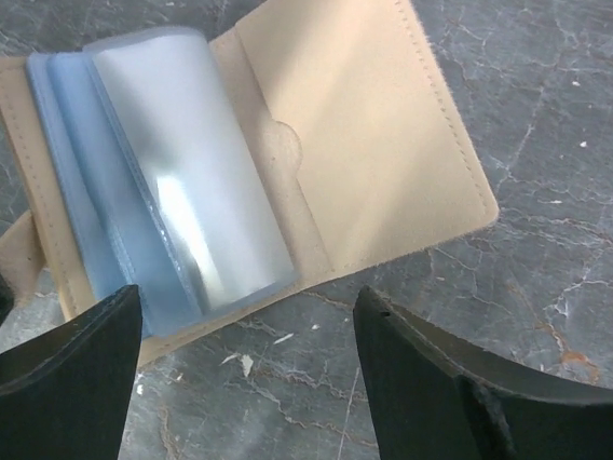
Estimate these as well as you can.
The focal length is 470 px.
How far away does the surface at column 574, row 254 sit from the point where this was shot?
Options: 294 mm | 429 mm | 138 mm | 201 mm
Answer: 201 mm
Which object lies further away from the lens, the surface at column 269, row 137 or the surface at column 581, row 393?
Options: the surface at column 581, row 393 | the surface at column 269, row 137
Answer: the surface at column 269, row 137
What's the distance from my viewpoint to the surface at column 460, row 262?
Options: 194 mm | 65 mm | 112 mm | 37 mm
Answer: 194 mm
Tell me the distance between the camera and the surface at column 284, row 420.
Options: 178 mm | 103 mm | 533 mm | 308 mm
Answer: 178 mm
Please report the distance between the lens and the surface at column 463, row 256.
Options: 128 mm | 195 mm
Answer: 195 mm
